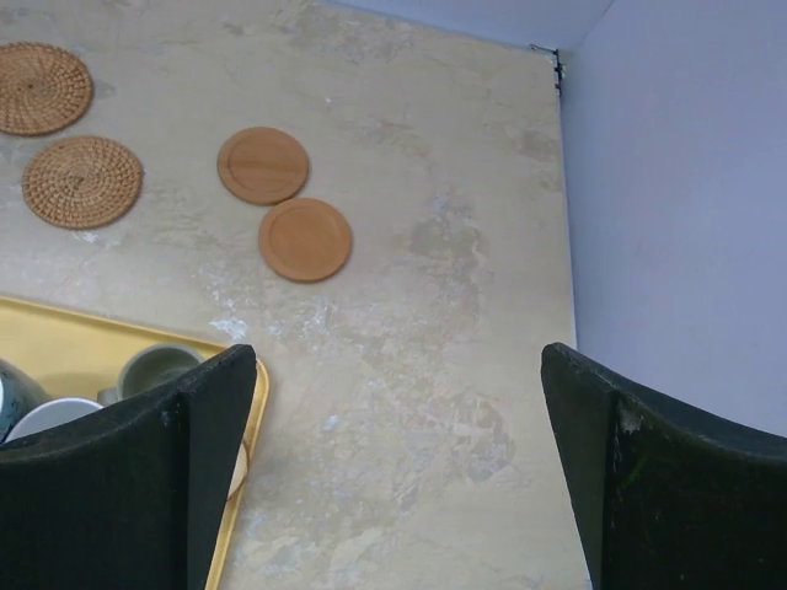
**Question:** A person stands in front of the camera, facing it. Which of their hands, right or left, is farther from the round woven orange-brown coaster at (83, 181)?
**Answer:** Left

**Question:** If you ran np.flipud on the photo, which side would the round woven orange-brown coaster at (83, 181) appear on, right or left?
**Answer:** Left

